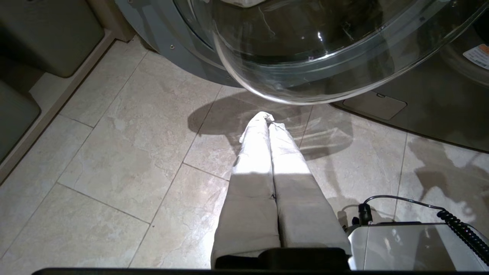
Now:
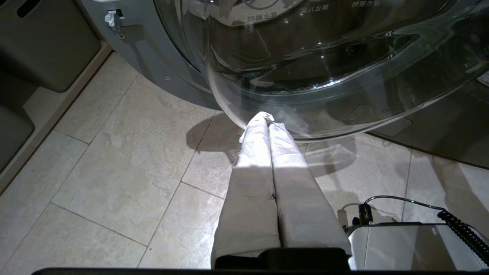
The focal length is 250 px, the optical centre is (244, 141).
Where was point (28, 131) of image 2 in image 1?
[34, 115]
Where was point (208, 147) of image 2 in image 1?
[209, 130]
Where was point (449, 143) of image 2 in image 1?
[443, 124]
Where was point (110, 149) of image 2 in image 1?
[114, 132]
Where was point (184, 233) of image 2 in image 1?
[186, 211]
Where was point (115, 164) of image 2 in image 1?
[119, 147]
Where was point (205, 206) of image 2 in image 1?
[206, 186]
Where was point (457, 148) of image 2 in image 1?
[451, 130]
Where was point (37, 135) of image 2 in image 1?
[43, 118]
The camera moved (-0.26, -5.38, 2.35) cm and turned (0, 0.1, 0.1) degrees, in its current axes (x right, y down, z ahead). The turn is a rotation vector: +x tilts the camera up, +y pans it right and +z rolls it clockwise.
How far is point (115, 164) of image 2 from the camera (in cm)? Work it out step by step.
Match in image 1: (119, 147)
Lens distortion: small
Without the rotation = (119, 147) rotated by (0, -0.1, -0.1) degrees = (118, 147)
Parallax in y = 147 − 164 = -17 px
Pixels from centre = 147 − 141 = 6 px
Depth = (focal length × move down − pixels from centre × move ahead) ÷ parallax = (250 × (-5.38) − 6 × 2.35) ÷ (-17) = (-1345 − 14.1) ÷ (-17) = -1359.1 ÷ (-17) = 79.9 cm
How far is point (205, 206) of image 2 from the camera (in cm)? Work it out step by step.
Match in image 1: (206, 186)
Lens distortion: small
Without the rotation = (206, 186) rotated by (0, -0.1, -0.1) degrees = (206, 186)
Parallax in y = 186 − 206 = -20 px
Pixels from centre = 186 − 141 = 45 px
Depth = (focal length × move down − pixels from centre × move ahead) ÷ parallax = (250 × (-5.38) − 45 × 2.35) ÷ (-20) = (-1345 − 105.75) ÷ (-20) = -1450.75 ÷ (-20) = 72.5 cm
